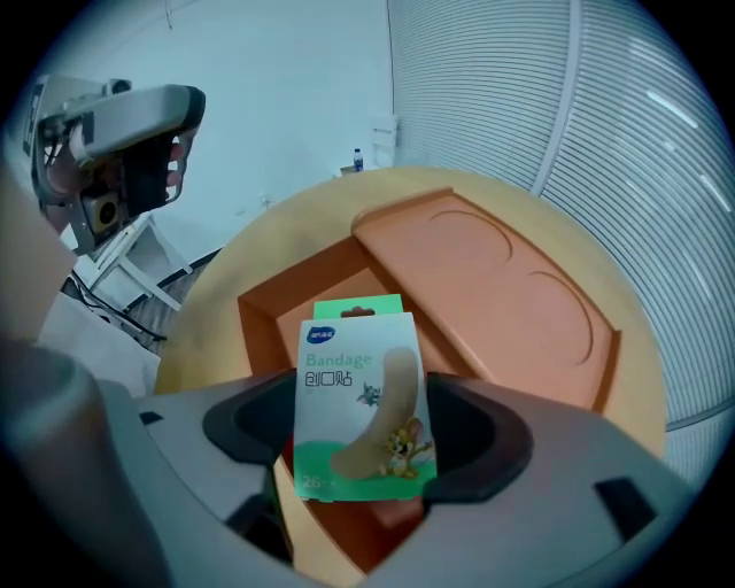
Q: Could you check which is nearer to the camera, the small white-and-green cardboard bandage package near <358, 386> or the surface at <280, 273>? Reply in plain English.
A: Comparing how far the small white-and-green cardboard bandage package near <358, 386> and the surface at <280, 273> are from the camera, the nearer is the small white-and-green cardboard bandage package near <358, 386>.
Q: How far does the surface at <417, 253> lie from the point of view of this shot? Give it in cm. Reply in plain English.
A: From the lens, the surface at <417, 253> is about 14.4 cm away.
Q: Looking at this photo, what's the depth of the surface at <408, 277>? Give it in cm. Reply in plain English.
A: The surface at <408, 277> appears at a camera distance of 12.9 cm.
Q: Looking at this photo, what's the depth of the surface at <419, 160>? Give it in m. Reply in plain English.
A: The z-distance from the camera to the surface at <419, 160> is 1.005 m.
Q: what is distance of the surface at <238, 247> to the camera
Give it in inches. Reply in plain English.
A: The surface at <238, 247> lies at roughly 10.9 in from the camera.
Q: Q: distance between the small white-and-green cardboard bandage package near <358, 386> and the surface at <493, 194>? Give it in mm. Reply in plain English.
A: The actual distance between the small white-and-green cardboard bandage package near <358, 386> and the surface at <493, 194> is close to 518 mm.
